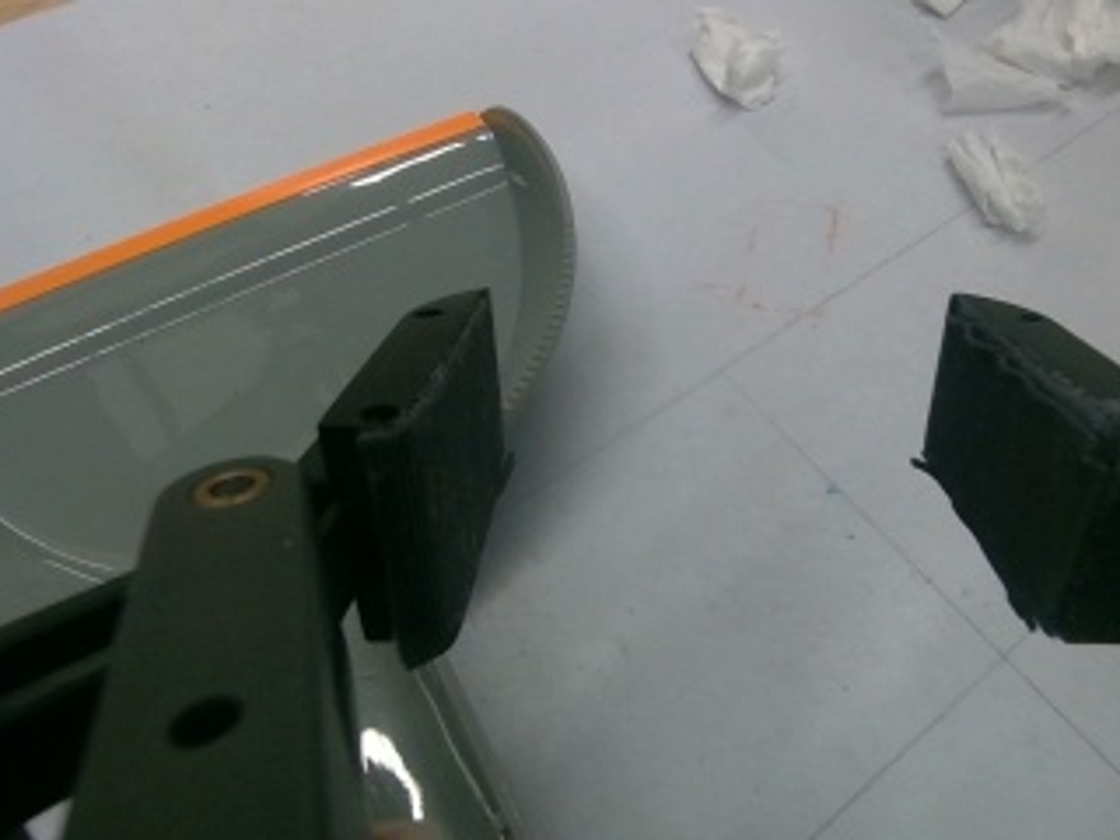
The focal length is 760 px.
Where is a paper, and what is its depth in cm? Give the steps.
Position in the image: (736, 54)
Edge pixels: (699, 43), (778, 79)
Apparent size = √((778 − 699)² + (79 − 43)²) = 87 px
Physical size ≈ 3.2 cm
Distance = focal length × physical size / apparent size = 760 × 3.2 / 87 = 28.0 cm
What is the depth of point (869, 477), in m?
0.179
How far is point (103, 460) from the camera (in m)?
0.186
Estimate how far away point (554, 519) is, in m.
0.176
